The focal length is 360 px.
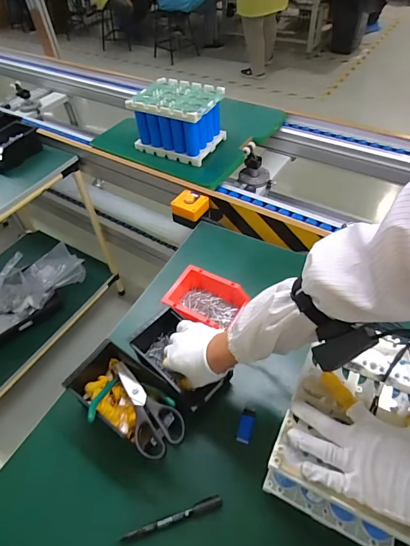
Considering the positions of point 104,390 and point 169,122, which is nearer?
point 104,390

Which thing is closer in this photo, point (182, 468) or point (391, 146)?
point (182, 468)

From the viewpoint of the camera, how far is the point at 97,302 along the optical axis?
1.84 m

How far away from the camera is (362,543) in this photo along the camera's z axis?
0.51 m

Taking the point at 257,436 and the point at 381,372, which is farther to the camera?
the point at 257,436

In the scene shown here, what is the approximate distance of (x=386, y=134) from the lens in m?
1.19

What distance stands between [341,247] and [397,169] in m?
0.98

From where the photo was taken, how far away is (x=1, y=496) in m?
0.60

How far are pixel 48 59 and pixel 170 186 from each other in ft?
5.53

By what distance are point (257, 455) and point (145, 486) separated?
180 millimetres

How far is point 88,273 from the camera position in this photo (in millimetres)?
1785

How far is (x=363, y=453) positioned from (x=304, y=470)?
7.0cm

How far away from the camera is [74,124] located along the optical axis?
7.994 ft

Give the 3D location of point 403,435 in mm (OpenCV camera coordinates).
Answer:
(224, 181, 416)

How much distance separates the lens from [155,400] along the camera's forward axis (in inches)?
24.09

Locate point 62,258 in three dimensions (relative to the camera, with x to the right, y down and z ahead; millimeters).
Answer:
(-708, -80, 1775)

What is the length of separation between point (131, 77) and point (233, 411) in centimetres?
174.7

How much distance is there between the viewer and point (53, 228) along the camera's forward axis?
2599mm

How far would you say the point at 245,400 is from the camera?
2.144 ft

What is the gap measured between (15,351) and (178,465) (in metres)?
1.36

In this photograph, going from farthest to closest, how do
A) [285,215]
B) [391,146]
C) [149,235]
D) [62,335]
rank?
[62,335] → [149,235] → [391,146] → [285,215]

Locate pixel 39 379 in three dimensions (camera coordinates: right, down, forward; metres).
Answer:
(-0.760, 0.483, 1.682)

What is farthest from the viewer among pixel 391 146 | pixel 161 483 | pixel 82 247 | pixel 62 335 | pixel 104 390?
pixel 82 247
